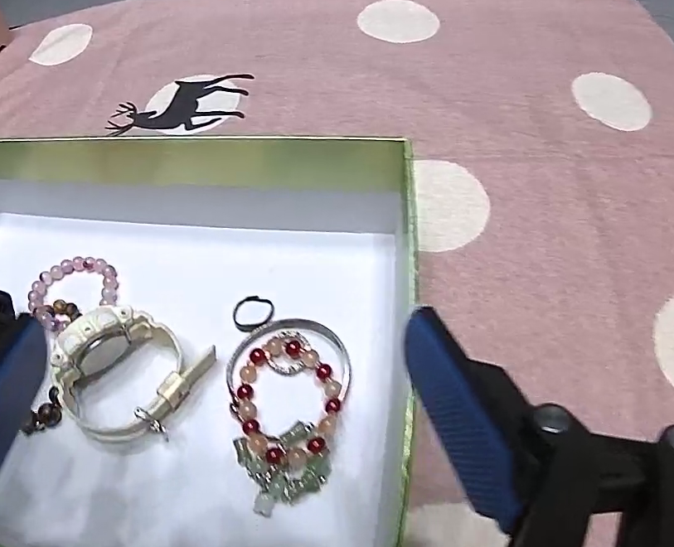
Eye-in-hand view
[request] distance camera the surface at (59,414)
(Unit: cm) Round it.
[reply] 22 centimetres.
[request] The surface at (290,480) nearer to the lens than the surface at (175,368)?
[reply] Yep.
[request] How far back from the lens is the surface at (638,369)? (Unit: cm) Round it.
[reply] 24 centimetres.
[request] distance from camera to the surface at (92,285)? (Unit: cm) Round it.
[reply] 27 centimetres.
